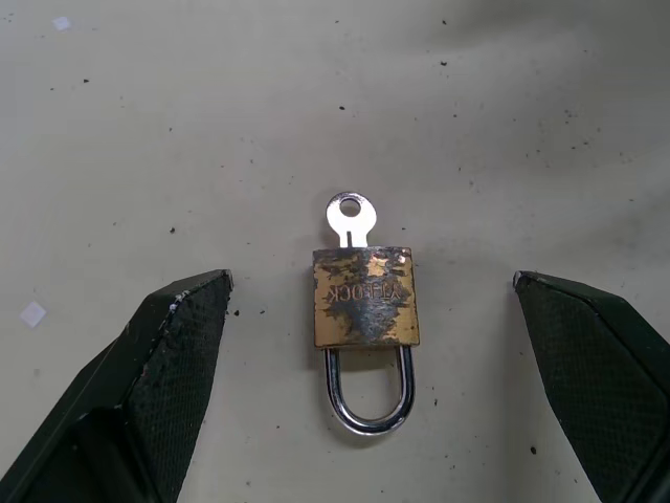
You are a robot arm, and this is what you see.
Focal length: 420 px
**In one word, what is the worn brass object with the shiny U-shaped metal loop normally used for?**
Locking

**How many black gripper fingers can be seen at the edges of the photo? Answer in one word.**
Two

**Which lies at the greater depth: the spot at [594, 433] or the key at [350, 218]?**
I think the key at [350, 218].

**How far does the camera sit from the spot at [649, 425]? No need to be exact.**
60 millimeters.

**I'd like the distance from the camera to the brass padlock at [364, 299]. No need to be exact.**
93 millimeters, roughly.

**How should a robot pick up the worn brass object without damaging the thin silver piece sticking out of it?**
Grip it by the sides of its solid body and avoid pressing on the thin silver piece.

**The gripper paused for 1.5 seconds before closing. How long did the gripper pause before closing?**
1.5 seconds

